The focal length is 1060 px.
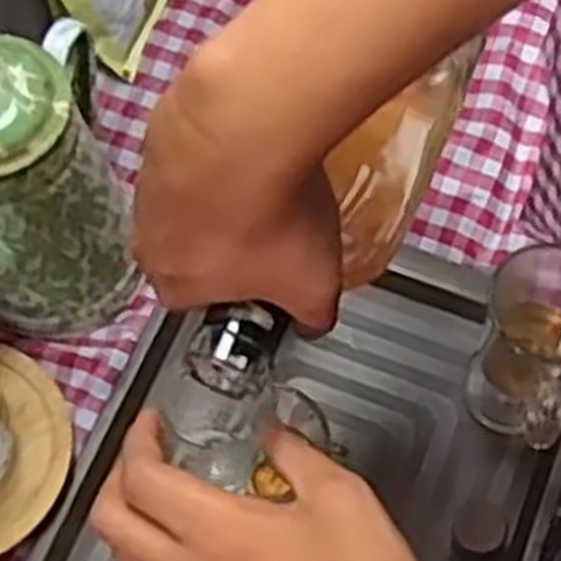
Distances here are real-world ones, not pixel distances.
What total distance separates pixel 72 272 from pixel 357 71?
1.298 feet

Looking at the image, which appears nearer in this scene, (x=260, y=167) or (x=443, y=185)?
(x=260, y=167)

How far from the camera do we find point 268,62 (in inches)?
13.54

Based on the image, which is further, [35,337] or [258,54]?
[35,337]

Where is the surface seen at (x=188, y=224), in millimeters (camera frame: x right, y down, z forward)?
(-34, -20, 390)

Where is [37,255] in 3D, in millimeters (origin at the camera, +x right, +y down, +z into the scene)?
(-153, -15, 671)

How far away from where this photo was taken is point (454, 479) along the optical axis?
698mm

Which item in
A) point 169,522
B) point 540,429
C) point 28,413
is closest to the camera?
point 169,522

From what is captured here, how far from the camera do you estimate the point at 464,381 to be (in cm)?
72.8

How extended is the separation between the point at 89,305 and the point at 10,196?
0.431 feet

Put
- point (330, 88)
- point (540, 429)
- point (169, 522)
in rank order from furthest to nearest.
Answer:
point (540, 429)
point (169, 522)
point (330, 88)

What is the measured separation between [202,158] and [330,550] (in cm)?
14.7

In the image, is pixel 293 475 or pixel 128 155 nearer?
pixel 293 475

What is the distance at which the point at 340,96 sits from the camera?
1.135 feet

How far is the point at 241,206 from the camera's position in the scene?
37.3cm

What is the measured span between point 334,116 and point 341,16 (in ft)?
0.11

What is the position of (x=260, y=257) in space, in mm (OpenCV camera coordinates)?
(-7, -8, 387)

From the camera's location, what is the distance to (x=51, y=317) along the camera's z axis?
73.1 cm

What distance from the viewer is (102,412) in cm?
72.1

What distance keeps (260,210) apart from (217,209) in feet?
0.05

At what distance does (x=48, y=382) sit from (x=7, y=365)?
0.03m

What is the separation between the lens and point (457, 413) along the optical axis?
719 millimetres

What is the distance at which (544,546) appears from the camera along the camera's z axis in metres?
0.66
